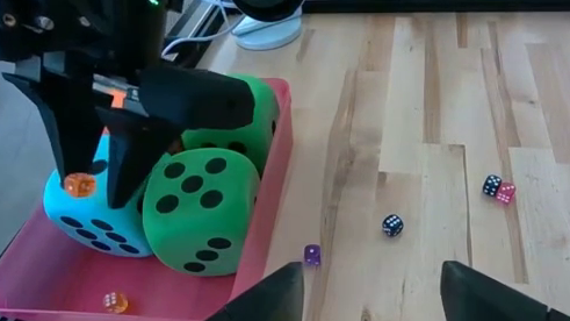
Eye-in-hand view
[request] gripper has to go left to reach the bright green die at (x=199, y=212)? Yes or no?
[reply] yes
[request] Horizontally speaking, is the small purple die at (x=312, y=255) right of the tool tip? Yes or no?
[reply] no
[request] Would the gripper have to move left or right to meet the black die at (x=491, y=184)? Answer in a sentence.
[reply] From the hand's current position, the black die at (x=491, y=184) is to the right.
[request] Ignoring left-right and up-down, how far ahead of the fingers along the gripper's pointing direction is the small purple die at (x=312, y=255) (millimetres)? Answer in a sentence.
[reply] For the fingertips to be even with the small purple die at (x=312, y=255), the arm must advance 190 mm.
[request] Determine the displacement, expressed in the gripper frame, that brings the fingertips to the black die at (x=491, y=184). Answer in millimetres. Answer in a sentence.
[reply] The hand-frame displacement from the fingertips to the black die at (x=491, y=184) is 128 mm right, 41 mm down and 239 mm forward.
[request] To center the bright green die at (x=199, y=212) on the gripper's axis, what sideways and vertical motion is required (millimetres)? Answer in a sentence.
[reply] To line the gripper up with the bright green die at (x=199, y=212) in its own frame, it should move 112 mm left and 38 mm down.
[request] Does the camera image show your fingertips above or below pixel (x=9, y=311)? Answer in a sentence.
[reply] The fingertips appear above pixel (x=9, y=311) in the camera image.
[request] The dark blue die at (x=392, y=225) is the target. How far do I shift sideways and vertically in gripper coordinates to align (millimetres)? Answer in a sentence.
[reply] The alignment correction needed for the dark blue die at (x=392, y=225) in gripper coordinates is 34 mm right and 69 mm down.
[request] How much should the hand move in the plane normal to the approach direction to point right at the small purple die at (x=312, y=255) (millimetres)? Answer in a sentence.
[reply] The sideways and vertical offset from the gripper's axis to the small purple die at (x=312, y=255) is 35 mm left and 89 mm down.
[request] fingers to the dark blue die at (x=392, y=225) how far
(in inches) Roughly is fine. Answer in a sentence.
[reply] The distance separating the dark blue die at (x=392, y=225) from the fingertips is 9 in.
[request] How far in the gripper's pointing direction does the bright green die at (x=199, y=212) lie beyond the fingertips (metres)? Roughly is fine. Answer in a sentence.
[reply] The forward distance from the fingertips along the gripper's pointing direction to the bright green die at (x=199, y=212) is 0.15 m.
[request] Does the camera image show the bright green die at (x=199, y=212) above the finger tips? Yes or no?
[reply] Yes.
